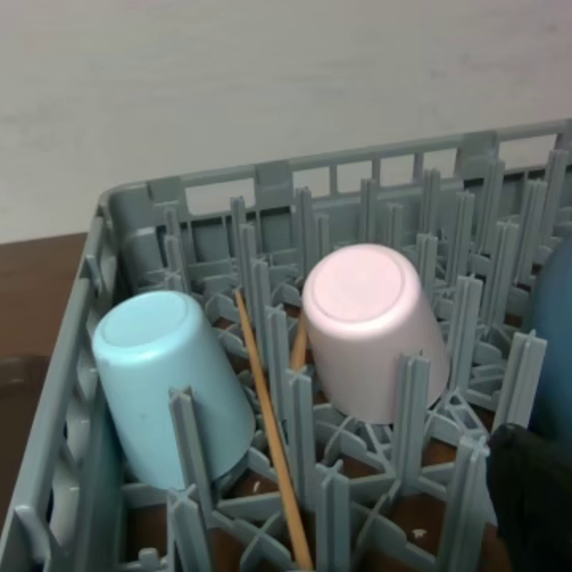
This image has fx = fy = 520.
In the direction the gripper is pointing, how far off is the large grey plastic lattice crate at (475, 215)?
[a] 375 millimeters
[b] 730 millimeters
[a]
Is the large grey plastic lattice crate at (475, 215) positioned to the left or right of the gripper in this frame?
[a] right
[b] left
[a]
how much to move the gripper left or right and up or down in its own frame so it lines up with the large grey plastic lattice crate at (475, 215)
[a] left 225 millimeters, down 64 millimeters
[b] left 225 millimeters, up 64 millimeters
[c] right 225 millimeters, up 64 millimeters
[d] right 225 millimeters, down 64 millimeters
[d]
